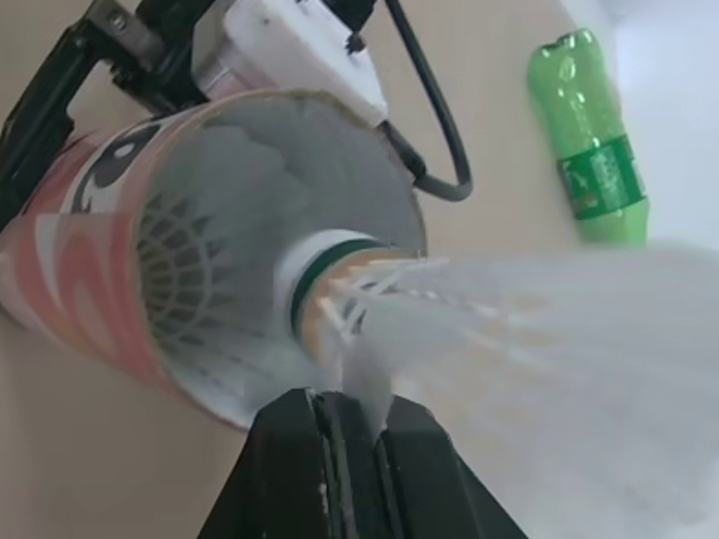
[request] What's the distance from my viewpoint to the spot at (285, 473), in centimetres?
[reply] 6.7 centimetres
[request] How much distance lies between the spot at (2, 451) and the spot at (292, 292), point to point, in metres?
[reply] 0.151 metres
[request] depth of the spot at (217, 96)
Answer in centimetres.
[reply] 20.7 centimetres
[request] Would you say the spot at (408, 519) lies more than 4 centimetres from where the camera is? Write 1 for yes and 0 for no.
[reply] 1
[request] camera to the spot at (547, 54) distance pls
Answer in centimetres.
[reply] 64.8 centimetres
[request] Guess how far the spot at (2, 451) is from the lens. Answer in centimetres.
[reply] 22.0 centimetres
